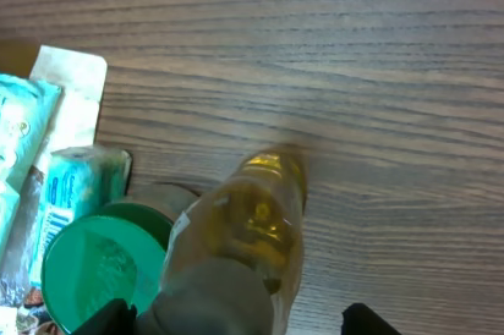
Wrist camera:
In standard pixel coordinates, does the green lid have a larger x-coordinate than the bottle at (211, 327)? Return JSON.
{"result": "no"}
Should I advise someone starting from the bottle at (211, 327) to search to the left in the image for the green packet at (86, 180)? Return JSON.
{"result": "yes"}
If the green packet at (86, 180) were picked up and set down right beside the bottle at (211, 327), would it have moved mostly away from the camera or toward the camera? Return JSON.
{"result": "toward the camera"}
Which direction of camera yaw, left or right, would take the green lid farther from the middle of the image? Return JSON.
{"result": "right"}
From the camera's view, if a tape measure were pulled out from the green packet at (86, 180) to reach the gripper, which way would it extend, left or right? Return JSON.
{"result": "right"}
In a depth map coloured red for near and blue for far, would the bottle at (211, 327) be redder than the green lid? Return JSON.
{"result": "yes"}
